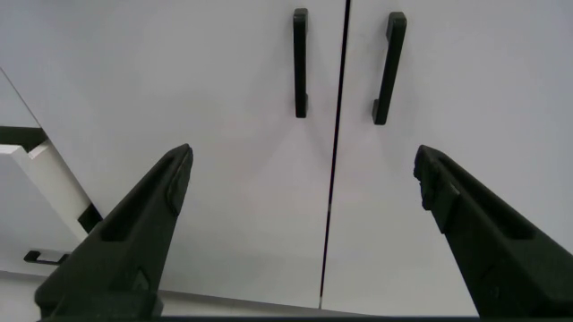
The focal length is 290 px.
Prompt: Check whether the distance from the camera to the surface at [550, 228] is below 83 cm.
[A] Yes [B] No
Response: [A]

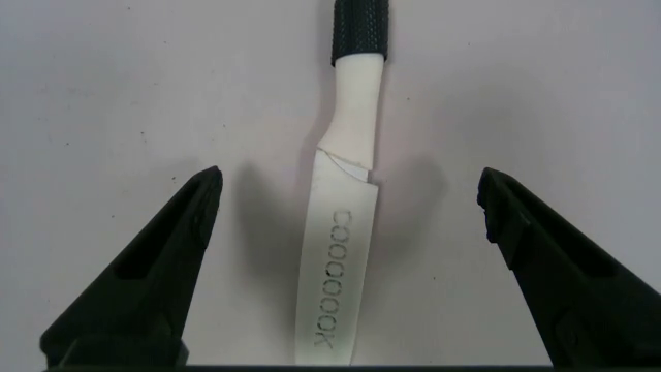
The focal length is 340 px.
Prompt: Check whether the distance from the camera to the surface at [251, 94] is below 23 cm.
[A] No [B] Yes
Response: [B]

